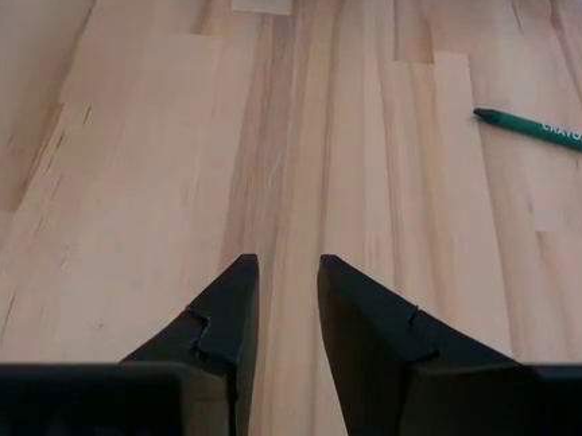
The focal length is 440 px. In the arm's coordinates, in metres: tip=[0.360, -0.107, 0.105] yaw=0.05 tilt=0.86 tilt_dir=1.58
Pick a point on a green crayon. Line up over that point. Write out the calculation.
Green crayon: pixel (579, 141)
Where the gripper would land: (263, 346)
Offset right in the picture ~ 0.186 m
Offset up in the picture ~ 0.114 m
Picture right, in the arm's axes = (cos(yaw), sin(yaw)) = (cos(0.05), sin(0.05)) = (0.999, 0.050)
Picture up, in the arm's axes = (-sin(yaw), cos(yaw)) = (-0.050, 0.999)
Move = offset right * picture right + offset up * picture up = 0.186 * (0.999, 0.050) + 0.114 * (-0.050, 0.999) = (0.180, 0.123) m
Target = tip + move = (0.360, -0.107) + (0.180, 0.123) = (0.540, 0.016) m
Distance to move = sqrt(0.180**2 + 0.123**2) = 0.218 m
Lined up before the move (within 0.02 m)? 0.218 >= 0.02, so no
